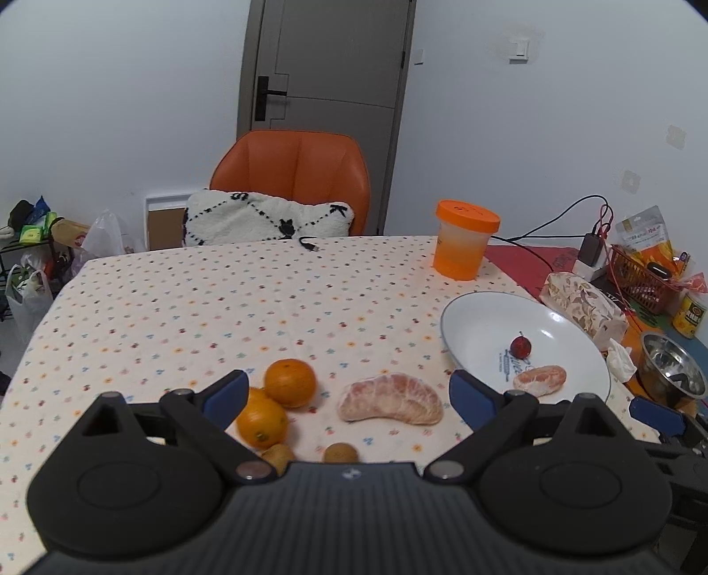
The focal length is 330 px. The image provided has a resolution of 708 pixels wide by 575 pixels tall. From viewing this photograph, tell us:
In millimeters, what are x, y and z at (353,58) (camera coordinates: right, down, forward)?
(12, -1241, 1397)

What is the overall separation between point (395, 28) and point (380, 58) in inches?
8.62

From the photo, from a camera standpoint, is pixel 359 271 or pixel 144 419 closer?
pixel 144 419

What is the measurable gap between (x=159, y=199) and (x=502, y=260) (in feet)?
5.204

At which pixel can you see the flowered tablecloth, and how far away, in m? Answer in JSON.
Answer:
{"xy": [221, 300], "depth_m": 0.378}

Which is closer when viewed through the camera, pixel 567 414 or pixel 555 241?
pixel 567 414

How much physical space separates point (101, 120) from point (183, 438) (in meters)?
1.810

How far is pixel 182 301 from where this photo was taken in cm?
36.5

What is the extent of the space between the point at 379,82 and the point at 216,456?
1.890 m

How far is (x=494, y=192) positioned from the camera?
113.3cm

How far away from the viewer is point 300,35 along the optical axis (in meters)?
1.242

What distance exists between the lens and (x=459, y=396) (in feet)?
0.420

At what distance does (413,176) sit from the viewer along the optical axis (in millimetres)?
1642

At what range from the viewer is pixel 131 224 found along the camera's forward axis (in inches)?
56.30

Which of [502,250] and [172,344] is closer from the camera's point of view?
[172,344]

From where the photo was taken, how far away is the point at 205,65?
1181 millimetres

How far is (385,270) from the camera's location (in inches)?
19.52

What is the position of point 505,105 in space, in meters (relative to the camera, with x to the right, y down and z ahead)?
(0.575, -0.709, 0.978)
